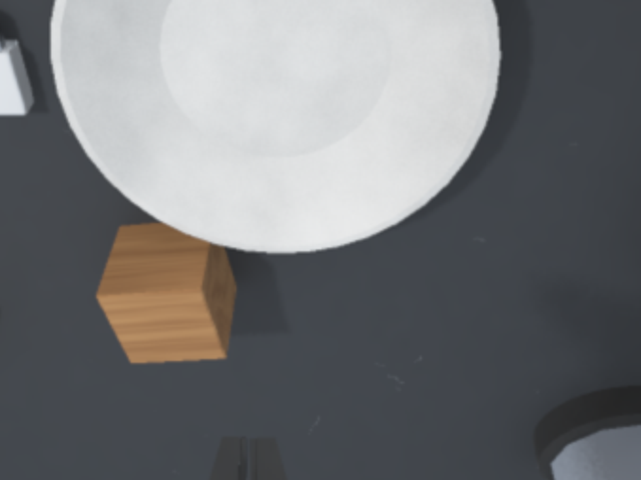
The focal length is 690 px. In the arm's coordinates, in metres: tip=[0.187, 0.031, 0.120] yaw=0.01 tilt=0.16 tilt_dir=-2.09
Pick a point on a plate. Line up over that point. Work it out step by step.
Plate: at (275, 46)
Where the gripper would land: (287, 75)
Offset right in the image ≈ -0.005 m
Offset up in the image ≈ 0.011 m
Image right, in the arm's axes = (cos(yaw), sin(yaw)) = (cos(0.01), sin(0.01)) = (1.000, 0.010)
Image up, in the arm's axes = (-sin(yaw), cos(yaw)) = (-0.010, 1.000)
Move = offset right × image right + offset up × image up = -0.005 × (1.000, 0.010) + 0.011 × (-0.010, 1.000) = (-0.005, 0.011) m
Target = tip + move = (0.187, 0.031) + (-0.005, 0.011) = (0.182, 0.042) m
Distance to move = √((-0.005)² + 0.011²) = 0.012 m
Lined up before the move (within 0.02 m)? 0.012 < 0.02, so yes
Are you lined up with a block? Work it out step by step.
Block: at (167, 293)
Where the gripper would land: (287, 75)
Offset right in the image ≈ -0.042 m
Offset up in the image ≈ -0.074 m
Image right, in the arm's axes = (cos(yaw), sin(yaw)) = (cos(0.01), sin(0.01)) = (1.000, 0.010)
Image up, in the arm's axes = (-sin(yaw), cos(yaw)) = (-0.010, 1.000)
Move = offset right × image right + offset up × image up = -0.042 × (1.000, 0.010) + (-0.074) × (-0.010, 1.000) = (-0.041, -0.074) m
Target = tip + move = (0.187, 0.031) + (-0.041, -0.074) = (0.146, -0.043) m
Distance to move = √((-0.041)² + (-0.074)²) = 0.085 m
Lined up (within 0.02 m)? 0.085 ≥ 0.02, so no
